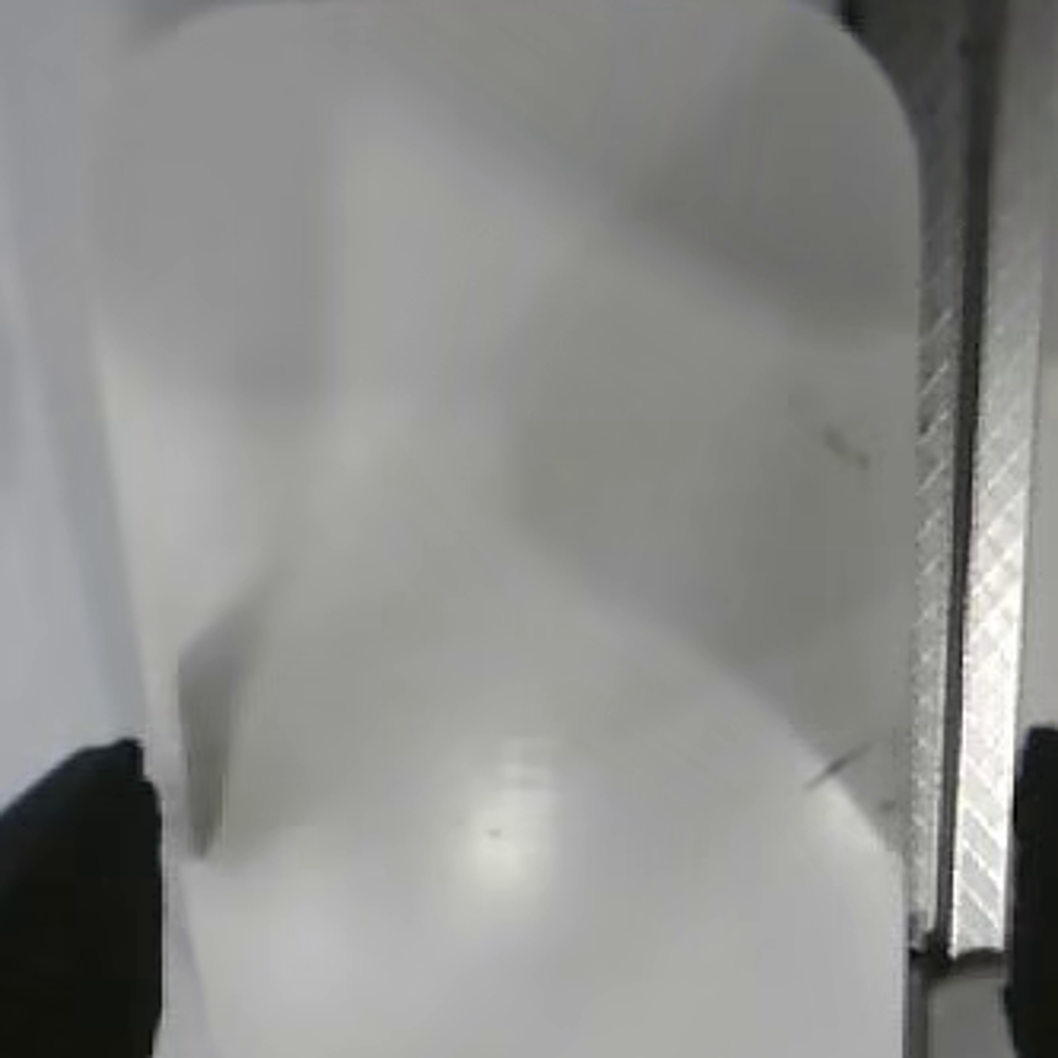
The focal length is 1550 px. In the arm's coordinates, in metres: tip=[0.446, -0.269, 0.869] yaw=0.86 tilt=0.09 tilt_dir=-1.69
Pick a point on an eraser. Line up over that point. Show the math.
Eraser: at (522, 668)
Where the gripper would land: (579, 811)
Gap right in the image ≈ -0.004 m
Gap up in the image ≈ 0.012 m
Image right, in the arm's axes = (cos(yaw), sin(yaw)) = (cos(0.86), sin(0.86)) = (0.652, 0.758)
Image up, in the arm's axes = (-sin(yaw), cos(yaw)) = (-0.758, 0.652)
Move = gap right × image right + gap up × image up = -0.004 × (0.652, 0.758) + 0.012 × (-0.758, 0.652) = (-0.012, 0.005) m
New position = tip + move = (0.446, -0.269) + (-0.012, 0.005) = (0.434, -0.264) m
Length of the move = √((-0.012)² + 0.005²) = 0.013 m
Already lined up (within 0.02 m)? 0.013 < 0.02, so yes
